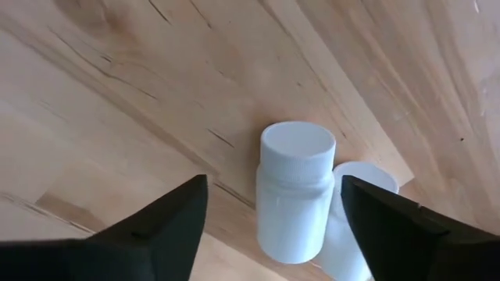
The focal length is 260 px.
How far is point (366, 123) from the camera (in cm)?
14.9
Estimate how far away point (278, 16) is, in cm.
11.3
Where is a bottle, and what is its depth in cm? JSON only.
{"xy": [295, 179], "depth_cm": 11.5}
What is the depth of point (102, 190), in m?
0.146
